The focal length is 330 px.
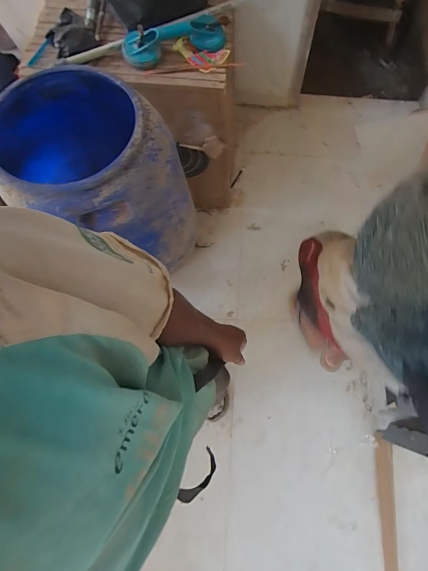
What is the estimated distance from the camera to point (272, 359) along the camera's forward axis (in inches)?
53.18

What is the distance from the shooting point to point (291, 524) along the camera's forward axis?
4.086 ft

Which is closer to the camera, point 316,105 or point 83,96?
point 83,96

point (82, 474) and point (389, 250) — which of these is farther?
point (389, 250)

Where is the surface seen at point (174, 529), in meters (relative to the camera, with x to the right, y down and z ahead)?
(-0.101, 0.764, 1.260)

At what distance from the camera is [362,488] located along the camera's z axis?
1.22m

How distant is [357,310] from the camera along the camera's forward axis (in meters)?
0.51

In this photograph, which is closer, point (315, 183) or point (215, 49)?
point (215, 49)

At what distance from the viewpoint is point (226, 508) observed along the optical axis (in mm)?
1272

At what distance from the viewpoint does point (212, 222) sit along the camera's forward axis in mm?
1522

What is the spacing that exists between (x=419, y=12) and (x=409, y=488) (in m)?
2.18

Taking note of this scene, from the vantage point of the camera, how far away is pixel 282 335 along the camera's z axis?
135.0cm

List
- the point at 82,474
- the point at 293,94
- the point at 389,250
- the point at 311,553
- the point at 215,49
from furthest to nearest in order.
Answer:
the point at 293,94
the point at 311,553
the point at 215,49
the point at 389,250
the point at 82,474

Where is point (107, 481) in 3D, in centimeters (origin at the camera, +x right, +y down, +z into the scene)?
(-6.5, 12.4, 25.9)

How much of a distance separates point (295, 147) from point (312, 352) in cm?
98.9

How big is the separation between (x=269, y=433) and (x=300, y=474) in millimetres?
170

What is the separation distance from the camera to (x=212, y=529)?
1262mm

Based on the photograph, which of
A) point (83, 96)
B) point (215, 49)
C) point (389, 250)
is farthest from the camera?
point (215, 49)

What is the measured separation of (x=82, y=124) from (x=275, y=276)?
2.898ft

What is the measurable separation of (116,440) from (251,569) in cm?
126.3

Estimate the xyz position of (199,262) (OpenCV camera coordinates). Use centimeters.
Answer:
(-4.4, -11.5, 139.1)

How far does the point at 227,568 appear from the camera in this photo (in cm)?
124.1

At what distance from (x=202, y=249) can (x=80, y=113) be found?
0.67 meters
